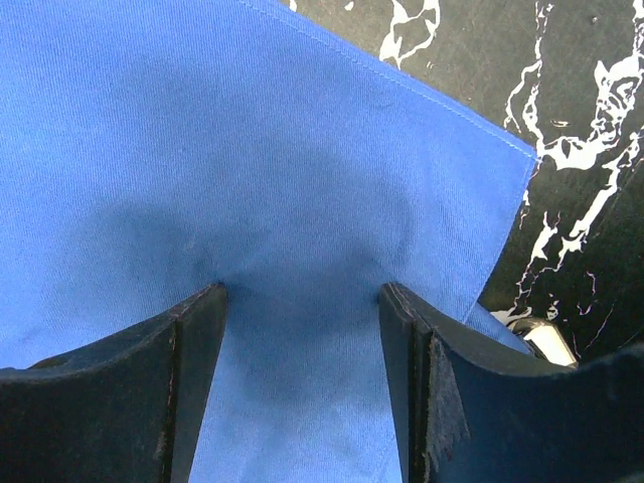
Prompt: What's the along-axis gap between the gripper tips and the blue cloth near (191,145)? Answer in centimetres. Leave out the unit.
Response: 3.1

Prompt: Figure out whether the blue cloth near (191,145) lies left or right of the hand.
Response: left

